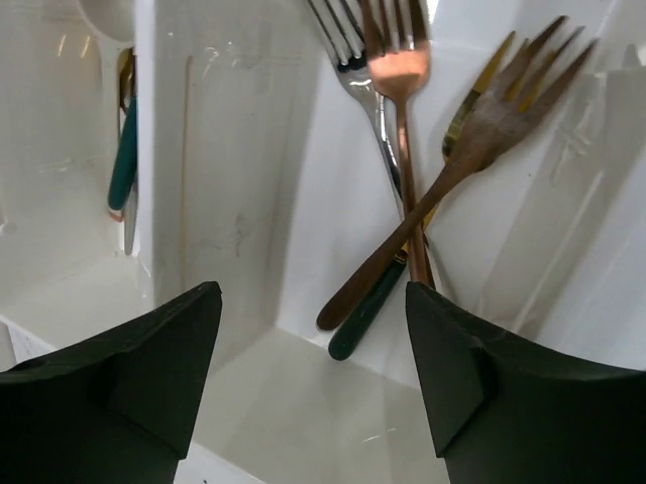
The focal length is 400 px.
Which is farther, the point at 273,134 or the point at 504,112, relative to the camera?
the point at 273,134

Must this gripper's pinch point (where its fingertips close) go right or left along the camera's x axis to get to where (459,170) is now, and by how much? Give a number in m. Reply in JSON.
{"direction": "right", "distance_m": 0.063}

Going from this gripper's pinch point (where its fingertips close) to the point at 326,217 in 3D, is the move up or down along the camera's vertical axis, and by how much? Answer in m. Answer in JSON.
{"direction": "up", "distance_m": 0.033}

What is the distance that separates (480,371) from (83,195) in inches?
11.43

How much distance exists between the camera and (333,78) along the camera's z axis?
0.188 metres

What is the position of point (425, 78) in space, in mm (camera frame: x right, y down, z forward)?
(42, -72, 167)

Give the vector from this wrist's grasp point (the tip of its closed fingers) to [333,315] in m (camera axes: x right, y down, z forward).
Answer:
(0.010, 0.018, 0.053)

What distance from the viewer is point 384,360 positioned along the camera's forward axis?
0.240 metres

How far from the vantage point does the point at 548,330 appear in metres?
0.105

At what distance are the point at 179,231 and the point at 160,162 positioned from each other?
35 millimetres

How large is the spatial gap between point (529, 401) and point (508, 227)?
0.137 metres

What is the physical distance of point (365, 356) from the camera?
0.244 meters

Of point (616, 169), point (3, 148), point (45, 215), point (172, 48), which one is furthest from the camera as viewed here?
point (45, 215)

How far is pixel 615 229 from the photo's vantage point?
0.296 ft

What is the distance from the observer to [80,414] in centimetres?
6.6

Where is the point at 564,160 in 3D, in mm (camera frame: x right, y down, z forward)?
(91, -33, 149)

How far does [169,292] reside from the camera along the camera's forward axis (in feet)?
0.581

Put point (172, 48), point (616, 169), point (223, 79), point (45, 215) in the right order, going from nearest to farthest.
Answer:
point (616, 169), point (172, 48), point (223, 79), point (45, 215)

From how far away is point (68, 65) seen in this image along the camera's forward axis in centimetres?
23.4

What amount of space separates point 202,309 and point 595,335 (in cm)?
11.5

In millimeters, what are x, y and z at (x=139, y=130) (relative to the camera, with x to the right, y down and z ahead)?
(-64, -40, 135)

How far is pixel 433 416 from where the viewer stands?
0.373ft

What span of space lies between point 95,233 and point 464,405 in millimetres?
297

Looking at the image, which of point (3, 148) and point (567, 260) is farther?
point (3, 148)

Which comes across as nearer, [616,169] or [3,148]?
[616,169]

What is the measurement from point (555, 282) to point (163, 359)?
0.346 feet

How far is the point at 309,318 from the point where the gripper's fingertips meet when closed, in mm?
105
